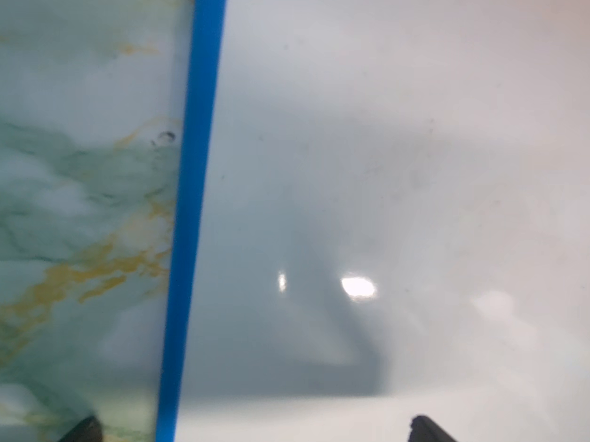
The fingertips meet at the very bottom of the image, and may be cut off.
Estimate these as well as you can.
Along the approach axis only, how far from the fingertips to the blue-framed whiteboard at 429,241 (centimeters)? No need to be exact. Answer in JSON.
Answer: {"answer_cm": 2}
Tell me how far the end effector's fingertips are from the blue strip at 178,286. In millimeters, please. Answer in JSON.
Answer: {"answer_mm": 48}
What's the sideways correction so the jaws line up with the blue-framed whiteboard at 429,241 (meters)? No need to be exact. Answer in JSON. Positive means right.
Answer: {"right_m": 0.05}
